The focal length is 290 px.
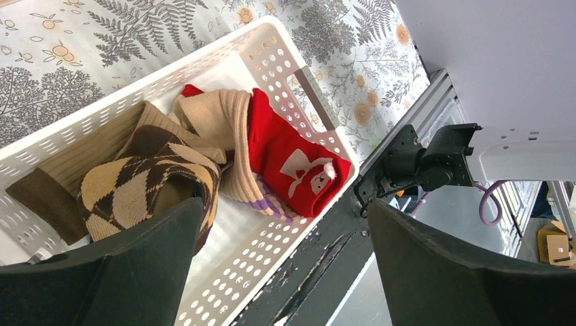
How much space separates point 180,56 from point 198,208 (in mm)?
250

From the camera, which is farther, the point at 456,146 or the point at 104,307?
the point at 456,146

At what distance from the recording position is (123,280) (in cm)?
7.8

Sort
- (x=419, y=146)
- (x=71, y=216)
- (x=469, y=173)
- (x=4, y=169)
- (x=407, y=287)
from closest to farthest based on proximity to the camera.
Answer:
(x=407, y=287)
(x=4, y=169)
(x=71, y=216)
(x=469, y=173)
(x=419, y=146)

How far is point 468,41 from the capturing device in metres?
0.606

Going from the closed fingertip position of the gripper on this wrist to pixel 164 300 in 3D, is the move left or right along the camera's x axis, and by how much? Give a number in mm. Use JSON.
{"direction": "left", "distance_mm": 43}

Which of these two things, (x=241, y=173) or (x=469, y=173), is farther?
(x=469, y=173)

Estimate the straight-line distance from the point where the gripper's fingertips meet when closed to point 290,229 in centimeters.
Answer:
18.3

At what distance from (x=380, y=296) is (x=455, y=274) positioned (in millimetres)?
475

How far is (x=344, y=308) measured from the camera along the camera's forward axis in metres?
0.444

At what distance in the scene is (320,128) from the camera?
38.9 centimetres

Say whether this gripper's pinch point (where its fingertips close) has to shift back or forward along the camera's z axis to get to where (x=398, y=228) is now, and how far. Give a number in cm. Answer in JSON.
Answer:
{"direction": "back", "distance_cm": 4.1}

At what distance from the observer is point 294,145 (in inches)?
14.10

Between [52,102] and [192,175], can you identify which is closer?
[192,175]

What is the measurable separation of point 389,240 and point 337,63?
1.339 ft

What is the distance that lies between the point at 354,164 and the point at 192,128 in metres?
0.194

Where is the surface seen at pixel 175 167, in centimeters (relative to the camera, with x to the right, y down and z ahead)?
(-7.8, 0.1, 19.8)

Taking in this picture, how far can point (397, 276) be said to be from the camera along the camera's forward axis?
0.110 m

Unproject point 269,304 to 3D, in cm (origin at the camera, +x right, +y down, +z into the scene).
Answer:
(-2.6, 17.9, 37.5)

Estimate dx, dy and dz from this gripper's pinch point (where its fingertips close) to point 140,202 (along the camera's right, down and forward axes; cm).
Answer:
(-10.1, 0.6, 5.2)

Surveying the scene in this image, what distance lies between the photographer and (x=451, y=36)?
0.620 metres

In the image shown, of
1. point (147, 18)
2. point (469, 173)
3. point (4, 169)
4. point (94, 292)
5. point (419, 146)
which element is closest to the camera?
point (94, 292)

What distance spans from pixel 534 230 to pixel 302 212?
13.289ft

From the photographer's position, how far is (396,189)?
50.7 cm

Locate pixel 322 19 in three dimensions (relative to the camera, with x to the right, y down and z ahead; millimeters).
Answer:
(53, -233, 460)

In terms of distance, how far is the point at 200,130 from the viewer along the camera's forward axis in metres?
0.305

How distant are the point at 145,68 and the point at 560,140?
472mm
